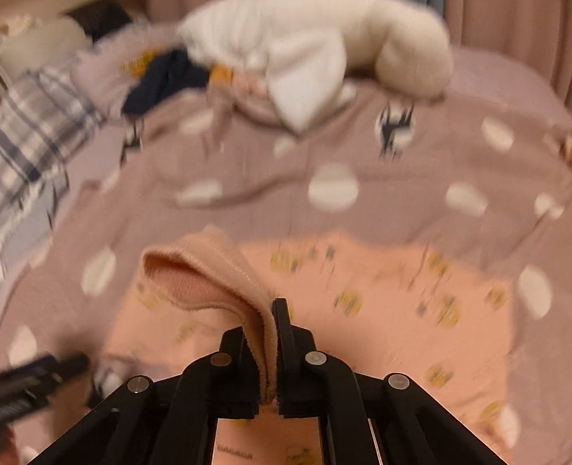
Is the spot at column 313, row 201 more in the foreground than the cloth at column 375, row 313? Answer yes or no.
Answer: No
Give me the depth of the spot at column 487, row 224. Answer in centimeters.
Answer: Roughly 29.7 centimeters
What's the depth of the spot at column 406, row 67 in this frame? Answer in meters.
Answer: Roughly 0.344 meters
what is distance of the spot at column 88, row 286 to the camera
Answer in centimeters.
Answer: Roughly 28.7 centimeters
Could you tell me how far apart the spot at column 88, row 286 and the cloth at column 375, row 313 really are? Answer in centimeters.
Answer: Roughly 35.4 centimeters
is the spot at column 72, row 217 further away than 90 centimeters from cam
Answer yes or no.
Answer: No
